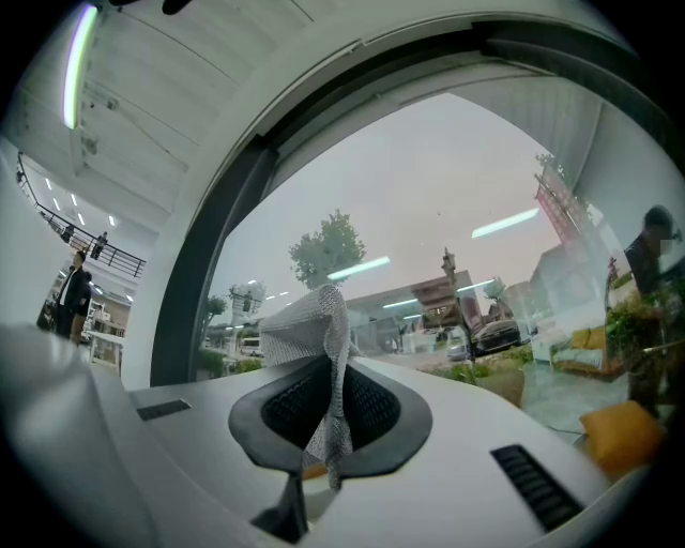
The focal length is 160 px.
> depth of the cloth near <317, 326>
(Unit: centimetres) Reply in plain English.
The depth is 10 cm.
> From where this photo was taken, how far away is point <400, 416> in centimetres? Reply in plain English.
That's 6 cm.
> Is point <315, 335> nearer to the point the photo was taken from than point <389, 414>? Return a boolean.
False
> Is point <277, 135> farther from the camera than point <304, 322>? Return a boolean.
True
> How far off is point <270, 399> from whoever took this picture in centimetres? Reply in plain English.
Around 7 cm.
> camera to point <436, 386> distance pls
(Unit: centimetres) Reply in plain English.
It's 7 cm away.
